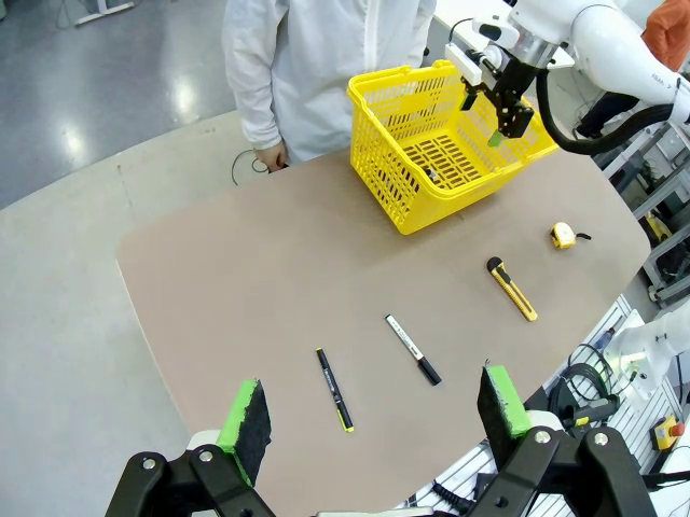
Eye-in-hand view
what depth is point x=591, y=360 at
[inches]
33.2 in
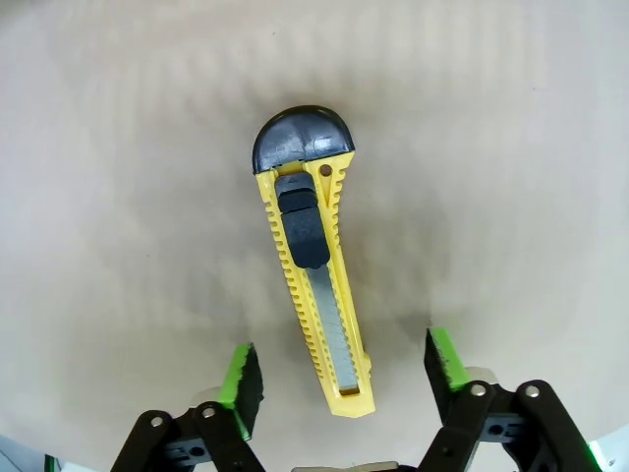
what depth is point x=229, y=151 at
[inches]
5.2 in
